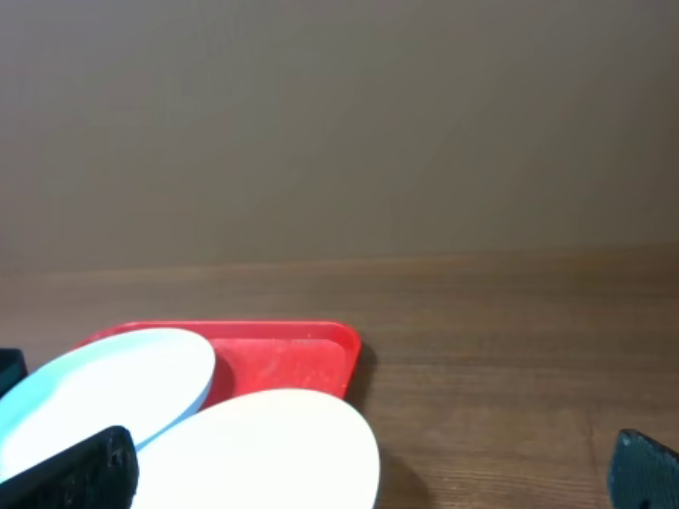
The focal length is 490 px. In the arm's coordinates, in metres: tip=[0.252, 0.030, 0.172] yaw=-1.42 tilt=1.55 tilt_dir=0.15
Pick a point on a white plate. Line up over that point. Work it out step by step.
White plate: at (132, 379)
Going straight down, the gripper lands: below the image
Gap right in the image ≈ -0.240 m
Gap up in the image ≈ 0.282 m
Image right, in the arm's axes = (cos(yaw), sin(yaw)) = (cos(-1.42), sin(-1.42)) = (0.150, -0.989)
Image up, in the arm's axes = (-sin(yaw), cos(yaw)) = (0.989, 0.150)
Move = gap right × image right + gap up × image up = -0.240 × (0.150, -0.989) + 0.282 × (0.989, 0.150) = (0.243, 0.280) m
Target = tip + move = (0.252, 0.030) + (0.243, 0.280) = (0.495, 0.310) m
Distance to move = √(0.243² + 0.280²) = 0.371 m
Lined up before the move (within 0.02 m)? 0.371 ≥ 0.02, so no
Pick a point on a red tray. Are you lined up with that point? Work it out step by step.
Red tray: at (275, 355)
Going straight down, the gripper lands: below the image
Gap right in the image ≈ -0.115 m
Gap up in the image ≈ 0.304 m
Image right, in the arm's axes = (cos(yaw), sin(yaw)) = (cos(-1.42), sin(-1.42)) = (0.150, -0.989)
Image up, in the arm's axes = (-sin(yaw), cos(yaw)) = (0.989, 0.150)
Move = gap right × image right + gap up × image up = -0.115 × (0.150, -0.989) + 0.304 × (0.989, 0.150) = (0.283, 0.159) m
Target = tip + move = (0.252, 0.030) + (0.283, 0.159) = (0.535, 0.189) m
Distance to move = √(0.283² + 0.159²) = 0.325 m
Lined up (within 0.02 m)? 0.325 ≥ 0.02, so no
